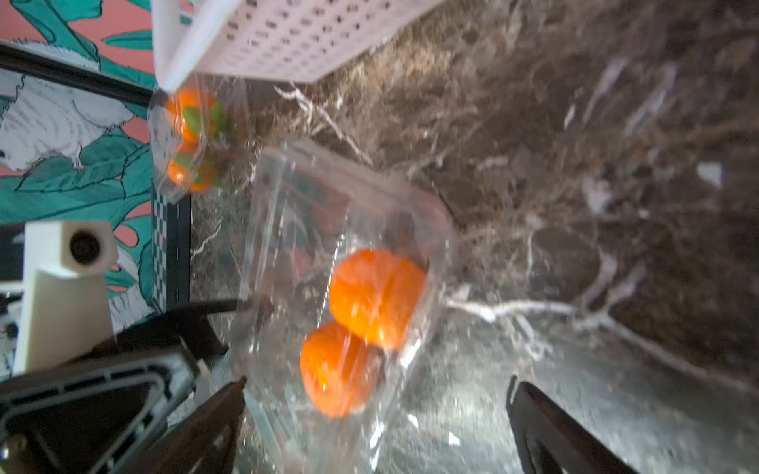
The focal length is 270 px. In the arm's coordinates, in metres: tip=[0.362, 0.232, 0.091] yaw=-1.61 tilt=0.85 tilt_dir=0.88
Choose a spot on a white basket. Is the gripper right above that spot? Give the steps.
White basket: pixel (275, 40)
Spot straight below the gripper: (467, 341)
Gap right in the picture: about -0.079 m
Gap up in the picture: about 0.159 m
Picture right, in the arm's axes = (cos(yaw), sin(yaw)) = (cos(-1.61), sin(-1.61)) = (-0.039, -0.999)
Picture up, in the arm's axes = (-sin(yaw), cos(yaw)) = (0.999, -0.039)
Move = gap right * picture right + gap up * picture up = -0.079 * (-0.039, -0.999) + 0.159 * (0.999, -0.039) = (0.162, 0.073) m
Goal = tip + move = (0.362, 0.232) + (0.162, 0.073) = (0.524, 0.305) m
Distance to move = sqrt(0.162^2 + 0.073^2) = 0.178 m
Lined up (within 0.02 m)? 0.178 >= 0.02, so no
